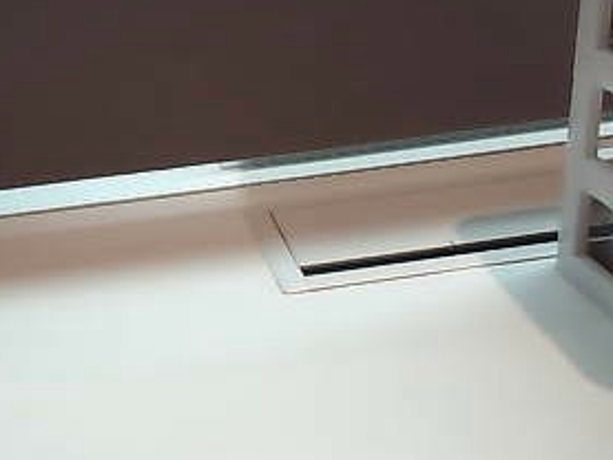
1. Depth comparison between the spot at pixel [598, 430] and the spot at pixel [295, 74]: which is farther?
spot at pixel [295, 74]
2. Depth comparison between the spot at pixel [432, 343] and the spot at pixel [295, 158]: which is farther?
spot at pixel [295, 158]
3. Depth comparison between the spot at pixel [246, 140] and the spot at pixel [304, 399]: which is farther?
spot at pixel [246, 140]
